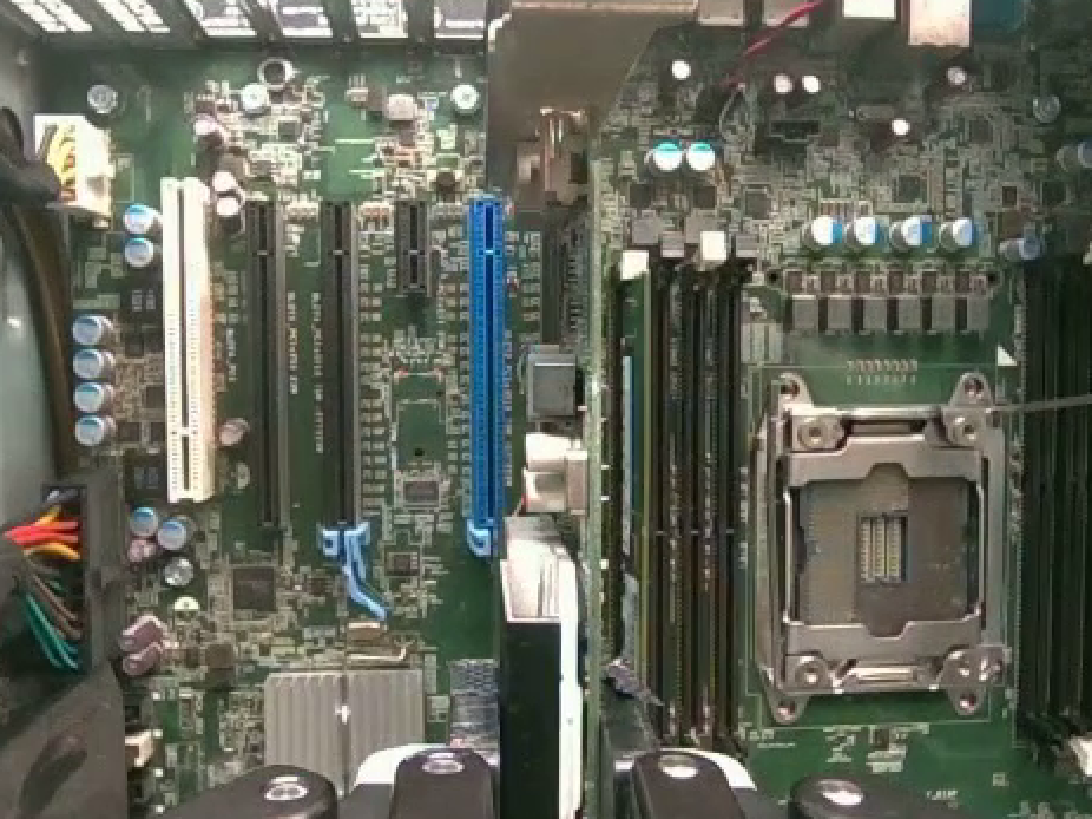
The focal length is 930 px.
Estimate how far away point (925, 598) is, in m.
0.273
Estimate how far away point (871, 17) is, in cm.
23.9
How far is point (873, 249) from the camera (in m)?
0.269
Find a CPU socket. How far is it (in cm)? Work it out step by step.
Location: (883, 499)
Endpoints: (879, 407), (879, 692)
Span in the image = 692 − 407 = 285 px
Actual span ≈ 8.4 cm
Distance = focal length × actual span ÷ span in the image = 930 × 8.4 ÷ 285 = 27.4 cm
